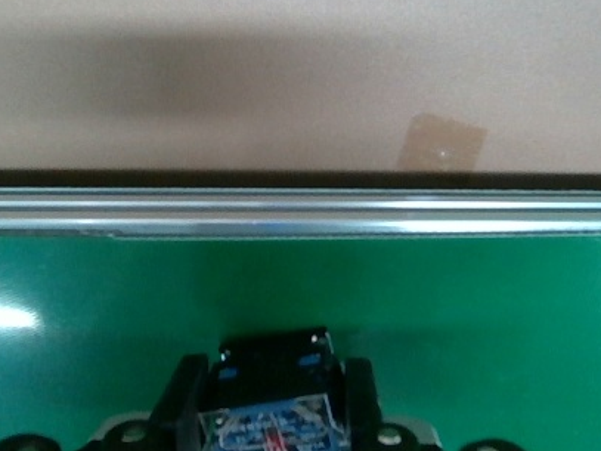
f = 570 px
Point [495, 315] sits 16.6 cm from the camera.
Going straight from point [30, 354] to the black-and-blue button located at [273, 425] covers 7.7 cm.
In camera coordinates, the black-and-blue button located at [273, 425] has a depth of 14.4 cm.
